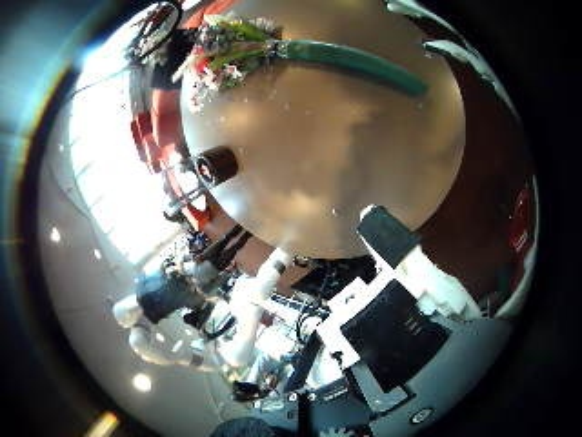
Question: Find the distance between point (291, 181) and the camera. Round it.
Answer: Depth: 35 centimetres.

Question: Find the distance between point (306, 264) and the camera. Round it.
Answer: Depth: 71 centimetres.

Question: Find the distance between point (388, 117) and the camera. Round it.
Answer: Depth: 16 centimetres.

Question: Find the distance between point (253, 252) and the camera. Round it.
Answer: Depth: 295 centimetres.

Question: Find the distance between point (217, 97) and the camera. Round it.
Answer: Depth: 30 centimetres.

